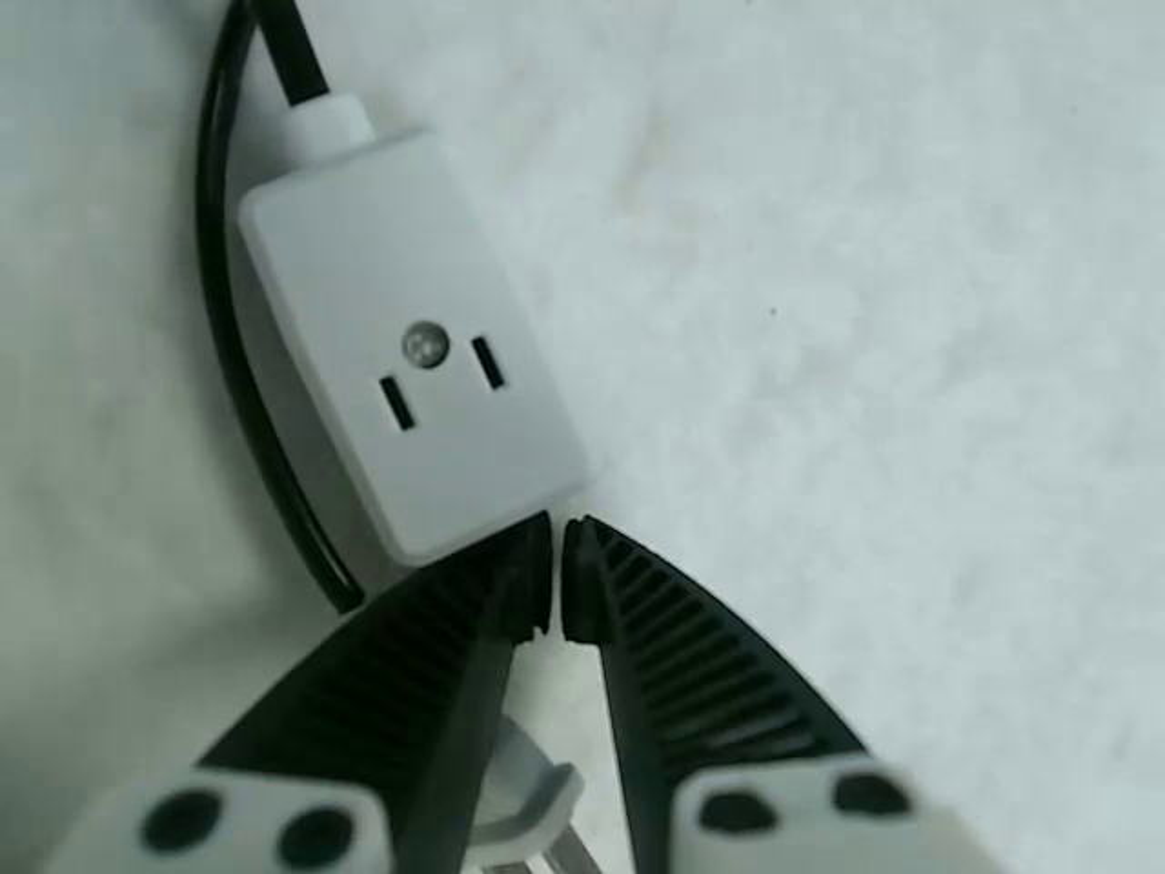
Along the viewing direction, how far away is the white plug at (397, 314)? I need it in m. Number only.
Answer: 0.107
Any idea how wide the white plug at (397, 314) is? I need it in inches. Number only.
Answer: 1.2
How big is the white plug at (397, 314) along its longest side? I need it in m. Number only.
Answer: 0.062
